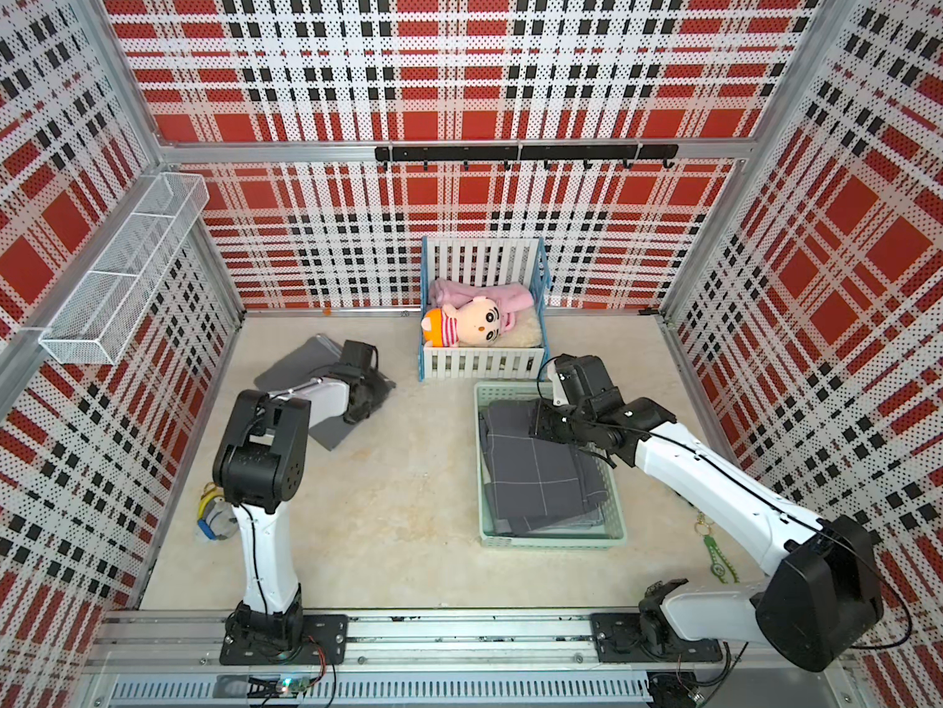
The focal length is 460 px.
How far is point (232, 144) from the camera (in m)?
0.908
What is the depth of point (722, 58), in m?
0.809
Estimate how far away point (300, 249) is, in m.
1.140
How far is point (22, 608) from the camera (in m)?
0.622
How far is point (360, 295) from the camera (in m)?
1.271
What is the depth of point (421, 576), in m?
0.821
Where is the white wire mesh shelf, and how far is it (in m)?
(95, 323), 0.699 m
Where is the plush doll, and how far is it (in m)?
(479, 321), 1.016 m
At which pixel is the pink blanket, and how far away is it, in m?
(442, 293), 1.077 m
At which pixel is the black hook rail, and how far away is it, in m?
(506, 154), 0.901 m
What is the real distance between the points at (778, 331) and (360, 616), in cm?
94.4
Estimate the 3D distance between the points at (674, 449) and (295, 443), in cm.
44.8
